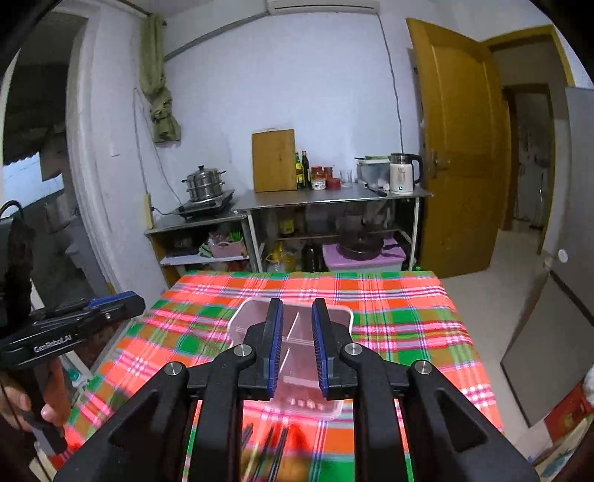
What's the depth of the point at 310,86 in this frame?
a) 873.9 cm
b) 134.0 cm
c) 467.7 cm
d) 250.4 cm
b
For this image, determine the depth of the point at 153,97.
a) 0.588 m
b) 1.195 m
b
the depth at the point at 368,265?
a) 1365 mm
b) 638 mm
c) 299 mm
a
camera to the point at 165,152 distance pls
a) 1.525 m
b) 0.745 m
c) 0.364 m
a
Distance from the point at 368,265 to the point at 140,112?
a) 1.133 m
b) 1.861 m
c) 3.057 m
b
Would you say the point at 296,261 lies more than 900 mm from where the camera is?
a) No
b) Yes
b
